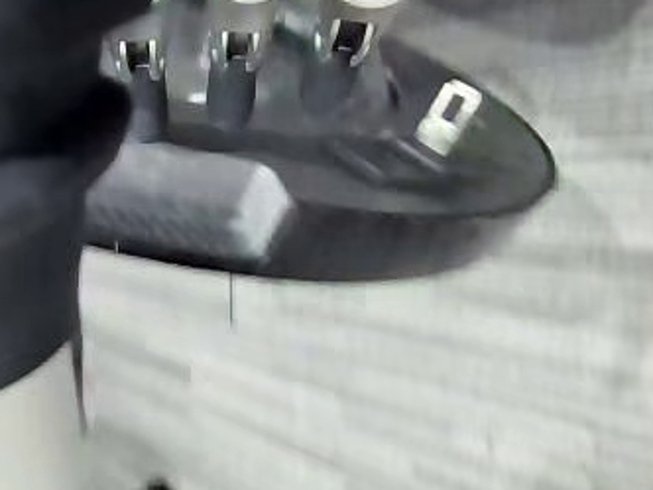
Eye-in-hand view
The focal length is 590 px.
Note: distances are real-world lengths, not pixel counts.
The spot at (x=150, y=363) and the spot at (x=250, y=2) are 41.5 in apart.
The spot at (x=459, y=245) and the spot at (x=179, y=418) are 39.0 in apart.
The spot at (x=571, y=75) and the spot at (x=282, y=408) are 22.6 in apart.
